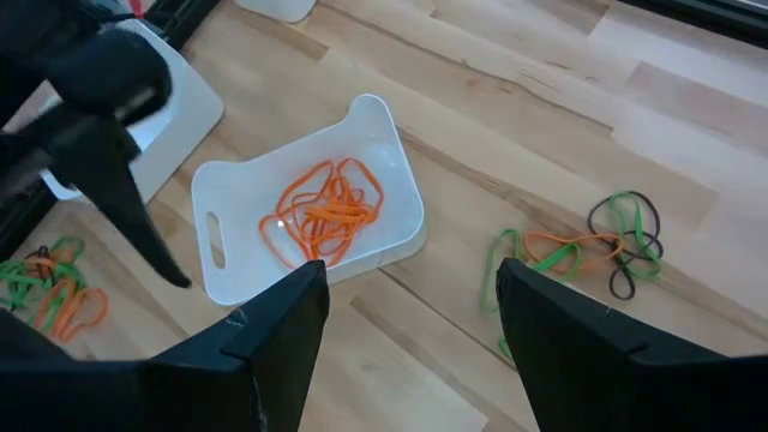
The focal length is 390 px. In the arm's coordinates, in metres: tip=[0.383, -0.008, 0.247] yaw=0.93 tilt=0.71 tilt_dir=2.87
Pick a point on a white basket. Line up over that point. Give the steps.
White basket: pixel (396, 162)
Going straight down, the gripper lands at: (482, 317)
Offset right in the picture ~ -0.074 m
Offset up in the picture ~ 0.154 m
Picture right, in the arm's axes = (cos(yaw), sin(yaw)) = (cos(0.93), sin(0.93)) = (0.598, 0.802)
Picture up, in the arm's axes = (-sin(yaw), cos(yaw)) = (-0.802, 0.598)
Move = offset right * picture right + offset up * picture up = -0.074 * (0.598, 0.802) + 0.154 * (-0.802, 0.598) = (-0.168, 0.033) m
Goal = tip + move = (0.383, -0.008) + (-0.168, 0.033) = (0.215, 0.025) m
Distance to move = sqrt((-0.168)**2 + 0.033**2) = 0.171 m
Lined up to begin with (within 0.02 m)? 0.171 >= 0.02, so no
